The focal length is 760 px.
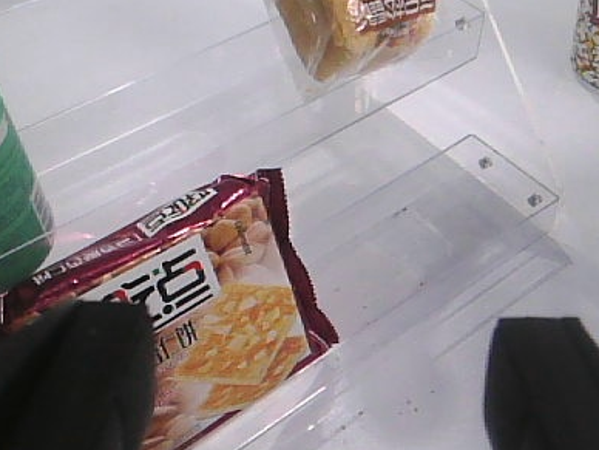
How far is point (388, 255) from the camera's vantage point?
0.486 m

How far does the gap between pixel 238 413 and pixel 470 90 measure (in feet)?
1.059

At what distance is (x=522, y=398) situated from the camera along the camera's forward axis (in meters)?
0.095

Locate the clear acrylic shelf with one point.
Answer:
(485, 160)

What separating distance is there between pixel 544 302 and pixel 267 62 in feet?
1.010

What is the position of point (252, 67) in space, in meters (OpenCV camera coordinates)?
(-0.039, -0.131, 0.627)

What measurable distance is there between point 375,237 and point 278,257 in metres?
0.135

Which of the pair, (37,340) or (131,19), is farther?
(131,19)

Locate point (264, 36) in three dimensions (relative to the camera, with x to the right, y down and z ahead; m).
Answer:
(-0.030, -0.164, 0.653)

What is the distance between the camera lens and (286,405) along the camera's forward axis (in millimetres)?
423

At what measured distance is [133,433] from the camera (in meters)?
0.105

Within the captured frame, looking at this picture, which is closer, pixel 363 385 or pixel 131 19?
pixel 363 385

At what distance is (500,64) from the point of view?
0.609 m

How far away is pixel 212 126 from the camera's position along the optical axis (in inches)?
22.89

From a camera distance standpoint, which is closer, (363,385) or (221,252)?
(221,252)

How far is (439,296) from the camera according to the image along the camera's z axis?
1.520 ft

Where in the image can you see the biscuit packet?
(184, 314)

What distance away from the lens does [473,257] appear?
0.480 meters
